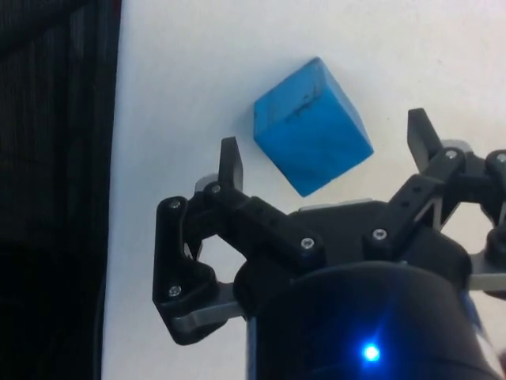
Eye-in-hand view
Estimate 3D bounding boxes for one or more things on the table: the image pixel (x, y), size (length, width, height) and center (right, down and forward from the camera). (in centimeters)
blue cube: [307, 125]; [5.1, 5.0, 5.6]; [3.4, -4.0, 28.4] cm

